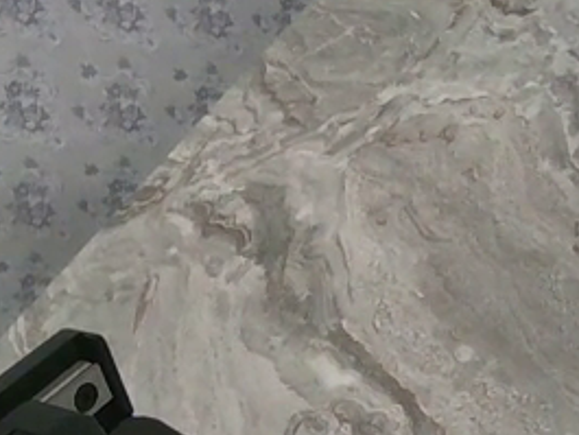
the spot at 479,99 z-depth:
57.0 centimeters
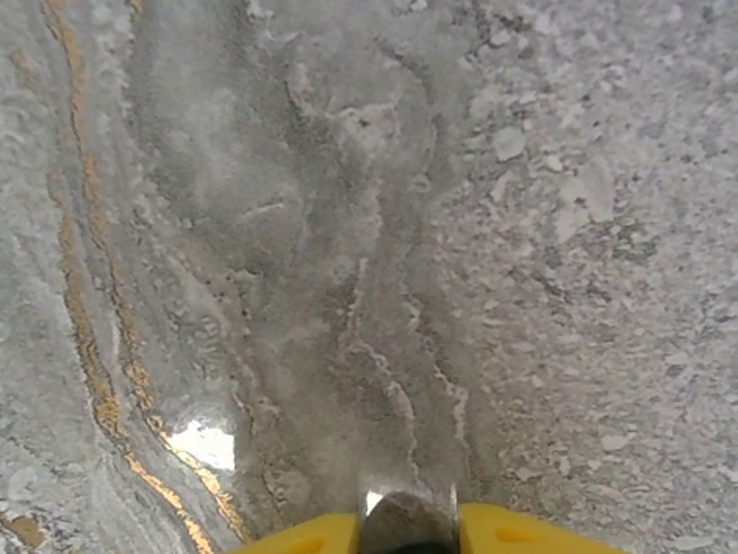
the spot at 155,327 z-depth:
8.5 centimeters
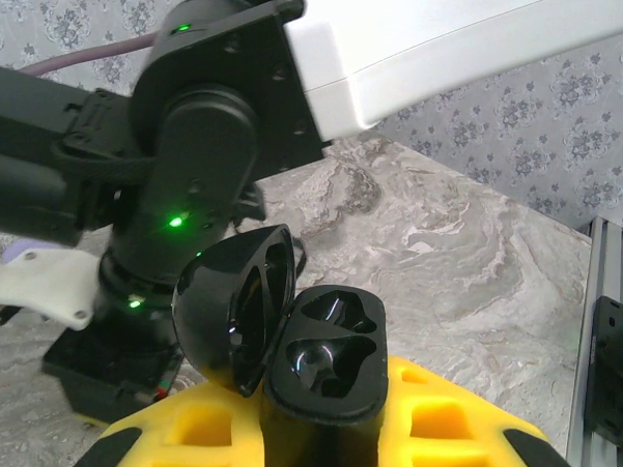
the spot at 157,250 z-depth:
19.0 centimeters
